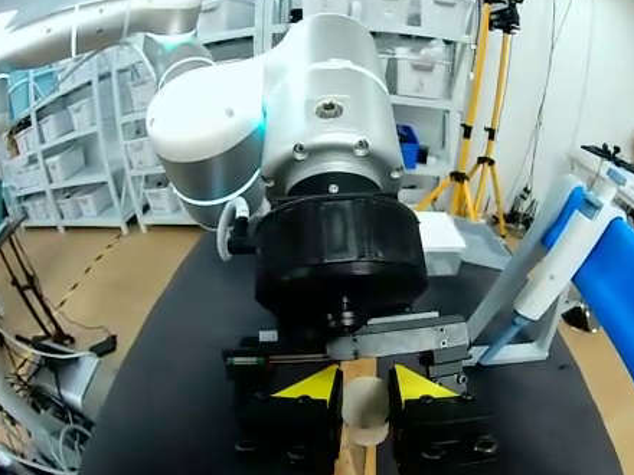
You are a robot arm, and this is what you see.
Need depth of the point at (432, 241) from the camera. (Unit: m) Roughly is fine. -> 0.49 meters
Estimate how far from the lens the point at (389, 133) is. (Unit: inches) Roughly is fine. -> 7 inches
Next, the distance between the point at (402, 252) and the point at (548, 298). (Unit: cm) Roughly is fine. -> 19 centimeters
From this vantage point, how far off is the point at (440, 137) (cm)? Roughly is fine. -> 208 centimeters
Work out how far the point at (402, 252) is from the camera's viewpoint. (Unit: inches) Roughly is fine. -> 4 inches
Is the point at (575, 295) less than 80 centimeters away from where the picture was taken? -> no
